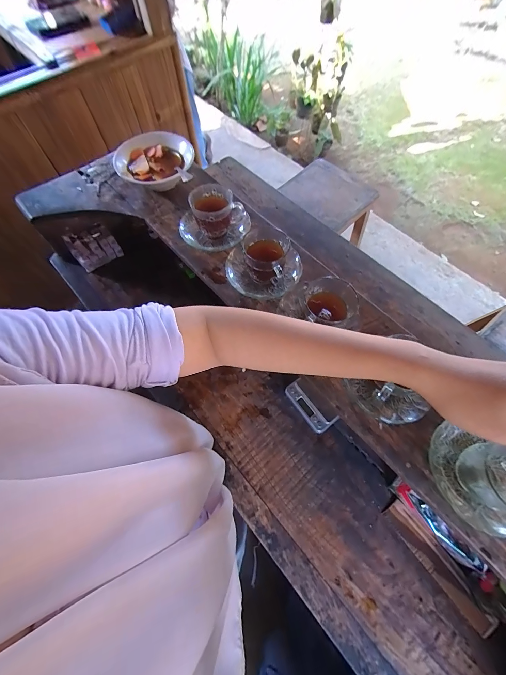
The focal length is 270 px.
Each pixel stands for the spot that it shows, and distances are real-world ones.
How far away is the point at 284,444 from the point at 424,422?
0.807ft

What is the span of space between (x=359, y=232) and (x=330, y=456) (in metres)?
1.028

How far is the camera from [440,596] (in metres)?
0.423

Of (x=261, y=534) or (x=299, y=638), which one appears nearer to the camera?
(x=261, y=534)

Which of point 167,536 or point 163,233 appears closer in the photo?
point 167,536

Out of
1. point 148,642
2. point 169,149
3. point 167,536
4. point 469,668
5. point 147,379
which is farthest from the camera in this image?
point 169,149

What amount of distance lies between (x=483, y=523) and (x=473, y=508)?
17mm

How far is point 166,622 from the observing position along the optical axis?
6.84 inches

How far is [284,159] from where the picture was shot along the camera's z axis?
85.55 inches

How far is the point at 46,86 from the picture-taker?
0.932 meters

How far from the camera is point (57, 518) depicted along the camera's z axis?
0.152 metres

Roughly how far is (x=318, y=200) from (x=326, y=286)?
2.420ft

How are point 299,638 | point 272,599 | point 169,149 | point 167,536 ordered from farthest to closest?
point 272,599 → point 299,638 → point 169,149 → point 167,536

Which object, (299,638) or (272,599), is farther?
(272,599)

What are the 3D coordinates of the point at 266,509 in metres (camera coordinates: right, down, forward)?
(0.023, 0.305, 0.473)

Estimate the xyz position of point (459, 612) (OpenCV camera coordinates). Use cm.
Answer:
(32.0, 42.7, 41.4)

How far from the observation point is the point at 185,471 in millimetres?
239

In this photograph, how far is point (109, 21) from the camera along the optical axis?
94.6 centimetres

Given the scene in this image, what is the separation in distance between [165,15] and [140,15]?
93 millimetres

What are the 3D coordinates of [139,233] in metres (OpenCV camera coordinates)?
(-0.314, -0.287, 0.737)

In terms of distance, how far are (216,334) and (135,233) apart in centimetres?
60.2

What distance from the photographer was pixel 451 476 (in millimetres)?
367

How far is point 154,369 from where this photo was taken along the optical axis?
25.5 cm
